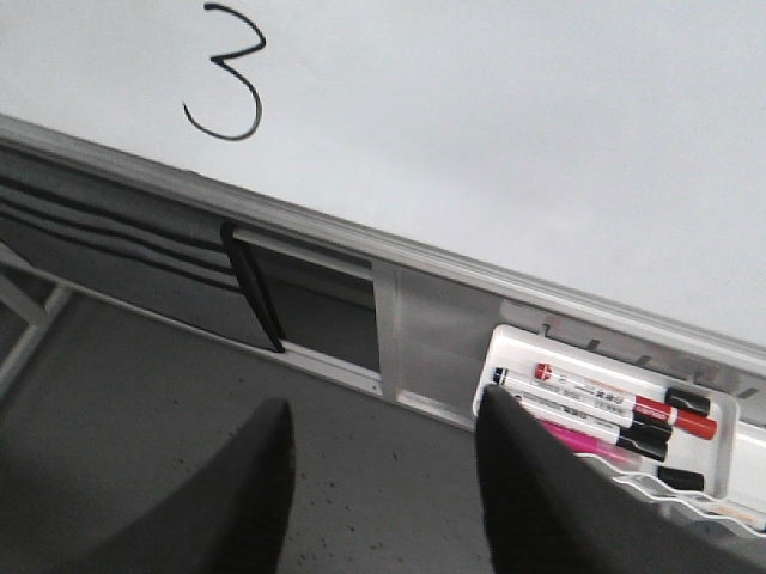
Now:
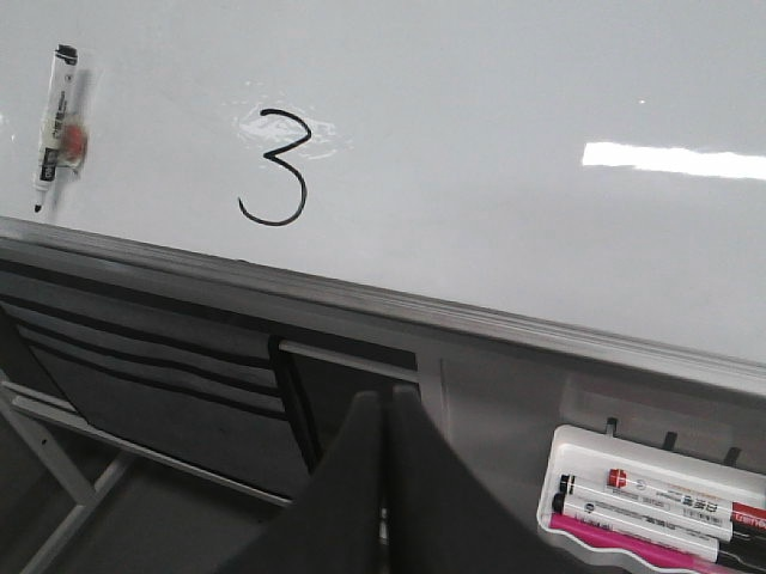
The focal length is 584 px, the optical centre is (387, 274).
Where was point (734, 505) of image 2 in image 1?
[637, 398]
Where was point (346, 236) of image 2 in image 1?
[306, 161]
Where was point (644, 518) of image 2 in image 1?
[562, 408]
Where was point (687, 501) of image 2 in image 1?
[599, 394]
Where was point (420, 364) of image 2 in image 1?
[375, 268]
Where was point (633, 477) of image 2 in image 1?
[557, 372]
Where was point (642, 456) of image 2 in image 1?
[567, 353]
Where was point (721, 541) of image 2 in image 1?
[622, 428]
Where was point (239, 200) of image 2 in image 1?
[185, 106]
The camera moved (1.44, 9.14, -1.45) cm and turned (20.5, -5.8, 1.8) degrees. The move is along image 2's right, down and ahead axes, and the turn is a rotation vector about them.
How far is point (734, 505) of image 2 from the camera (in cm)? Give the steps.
In image 1: (637, 398)
Lens distortion: small
Corrected for the turn = (637, 398) rotated by (-20.5, 5.8, -1.8) degrees = (768, 650)
Disparity in y = 650 − 505 = 145 px
Pixels from centre = 650 − 274 = 376 px
Depth = (focal length × move down − pixels from centre × move ahead) ÷ disparity = (584 × 9.14 − 376 × (-1.45)) ÷ 145 = (5337.76 − (-545.2)) ÷ 145 = 5882.96 ÷ 145 = 40.6 cm
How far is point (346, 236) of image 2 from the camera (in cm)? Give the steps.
In image 1: (306, 161)
Lens distortion: small
Corrected for the turn = (306, 161) rotated by (-20.5, 5.8, -1.8) degrees = (366, 374)
Disparity in y = 374 − 236 = 138 px
Pixels from centre = 374 − 274 = 100 px
Depth = (focal length × move down − pixels from centre × move ahead) ÷ disparity = (584 × 9.14 − 100 × (-1.45)) ÷ 138 = (5337.76 − (-145)) ÷ 138 = 5482.76 ÷ 138 = 39.7 cm
